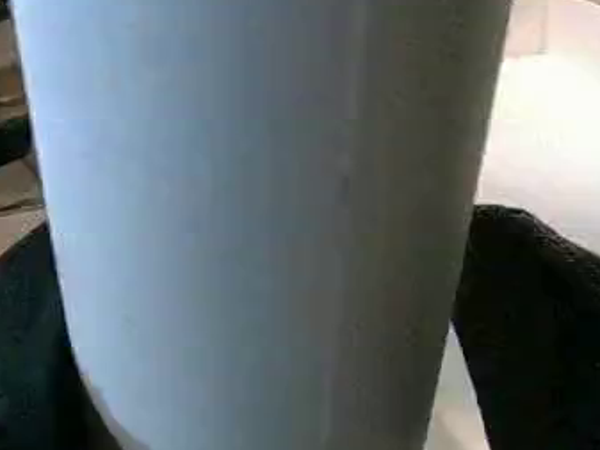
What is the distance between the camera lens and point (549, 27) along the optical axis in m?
0.32

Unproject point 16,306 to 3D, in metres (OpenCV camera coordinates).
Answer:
(-0.030, 0.009, 0.072)

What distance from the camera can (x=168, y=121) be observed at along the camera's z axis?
50 millimetres

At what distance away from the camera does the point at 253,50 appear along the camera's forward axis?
4.7cm

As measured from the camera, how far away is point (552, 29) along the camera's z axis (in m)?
0.32

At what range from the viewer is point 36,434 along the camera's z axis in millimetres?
67

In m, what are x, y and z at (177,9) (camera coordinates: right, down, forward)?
(-0.008, -0.015, 0.046)

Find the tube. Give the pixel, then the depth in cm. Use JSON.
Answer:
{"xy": [255, 105], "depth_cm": 4.9}

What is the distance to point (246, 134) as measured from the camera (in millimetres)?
50

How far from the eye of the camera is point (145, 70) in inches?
1.91

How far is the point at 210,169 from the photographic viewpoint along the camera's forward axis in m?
0.05
